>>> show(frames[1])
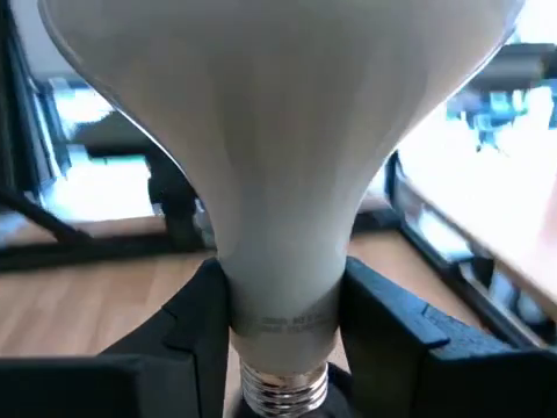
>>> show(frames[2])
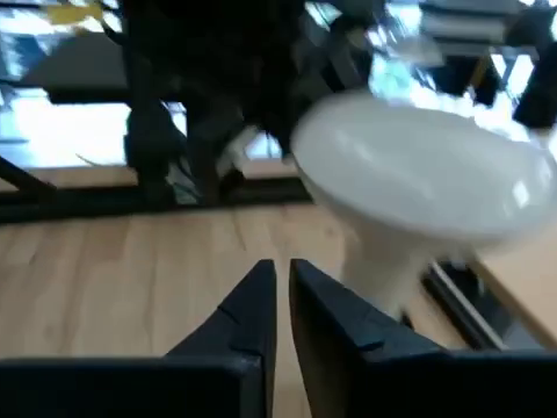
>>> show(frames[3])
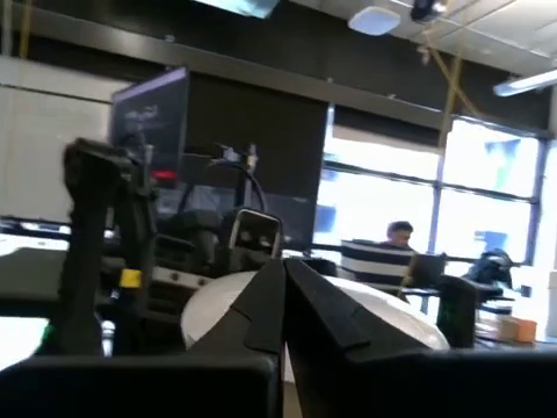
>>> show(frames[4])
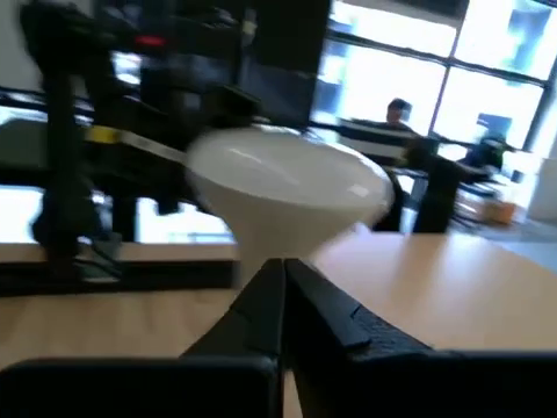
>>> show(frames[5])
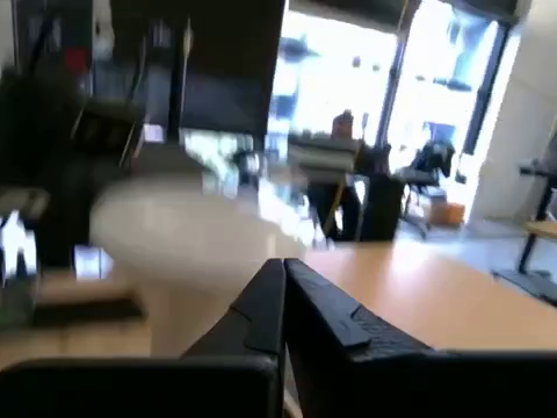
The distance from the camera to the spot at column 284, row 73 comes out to 3.282m.
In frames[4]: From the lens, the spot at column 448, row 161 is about 1.297m away.
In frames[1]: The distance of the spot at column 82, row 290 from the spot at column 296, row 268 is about 0.532m.
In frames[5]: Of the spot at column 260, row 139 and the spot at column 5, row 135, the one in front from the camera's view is the spot at column 5, row 135.
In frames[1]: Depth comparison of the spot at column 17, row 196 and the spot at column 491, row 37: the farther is the spot at column 17, row 196.
